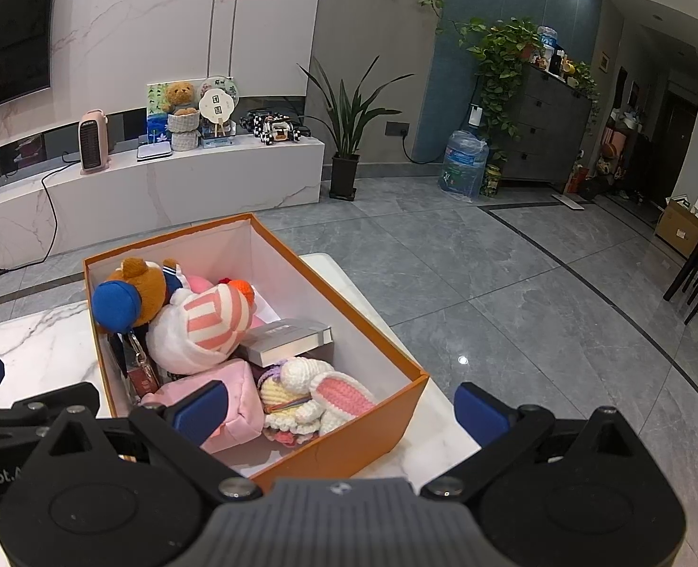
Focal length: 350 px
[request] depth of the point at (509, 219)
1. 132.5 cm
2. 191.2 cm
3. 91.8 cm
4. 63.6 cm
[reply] 2
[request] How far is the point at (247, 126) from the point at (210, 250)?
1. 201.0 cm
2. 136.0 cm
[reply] 2
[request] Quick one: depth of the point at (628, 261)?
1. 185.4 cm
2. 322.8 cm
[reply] 1
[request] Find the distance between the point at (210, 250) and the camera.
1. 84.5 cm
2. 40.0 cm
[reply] 2
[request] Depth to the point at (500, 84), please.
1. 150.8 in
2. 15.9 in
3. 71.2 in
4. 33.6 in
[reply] 3
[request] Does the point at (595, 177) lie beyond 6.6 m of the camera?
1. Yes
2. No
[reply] 2
